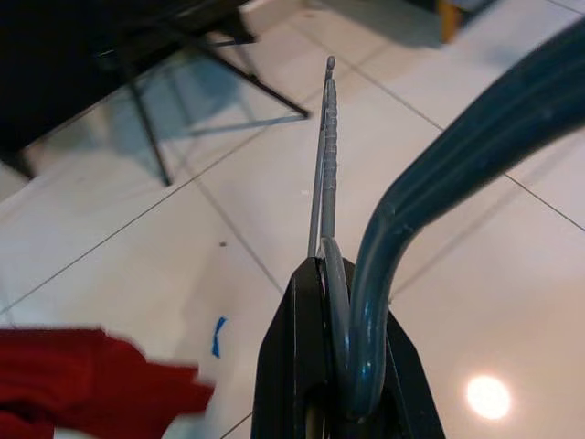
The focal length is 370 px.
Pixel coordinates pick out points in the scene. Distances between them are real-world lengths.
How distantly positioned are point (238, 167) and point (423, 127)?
0.440 meters

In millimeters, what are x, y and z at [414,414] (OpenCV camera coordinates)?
(21, 33, 60)

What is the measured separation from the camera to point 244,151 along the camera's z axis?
0.905 m

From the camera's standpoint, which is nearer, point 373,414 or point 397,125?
point 373,414

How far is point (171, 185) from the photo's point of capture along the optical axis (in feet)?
2.962

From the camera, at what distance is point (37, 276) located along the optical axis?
0.858m

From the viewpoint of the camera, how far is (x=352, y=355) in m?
0.063

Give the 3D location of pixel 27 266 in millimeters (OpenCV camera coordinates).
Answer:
(-618, 123, 874)

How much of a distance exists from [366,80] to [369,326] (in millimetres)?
958

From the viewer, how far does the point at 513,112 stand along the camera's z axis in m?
0.050

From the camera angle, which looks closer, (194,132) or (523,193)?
(523,193)

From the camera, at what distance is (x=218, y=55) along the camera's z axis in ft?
2.507

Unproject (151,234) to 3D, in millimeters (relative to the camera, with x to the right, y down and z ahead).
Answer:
(-320, 46, 857)

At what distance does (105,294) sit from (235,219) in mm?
329

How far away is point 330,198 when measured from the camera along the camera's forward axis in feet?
0.399

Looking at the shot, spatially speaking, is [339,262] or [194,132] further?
[194,132]

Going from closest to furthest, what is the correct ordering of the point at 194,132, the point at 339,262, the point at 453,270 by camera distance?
the point at 339,262 < the point at 453,270 < the point at 194,132

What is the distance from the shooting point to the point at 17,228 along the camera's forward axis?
0.928 m

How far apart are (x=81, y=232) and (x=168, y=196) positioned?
0.744 ft

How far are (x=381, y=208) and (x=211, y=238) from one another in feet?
2.599

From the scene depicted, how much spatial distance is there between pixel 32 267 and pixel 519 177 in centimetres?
110.2

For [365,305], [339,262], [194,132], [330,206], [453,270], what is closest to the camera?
[365,305]

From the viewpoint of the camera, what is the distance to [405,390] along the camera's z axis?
0.063 metres
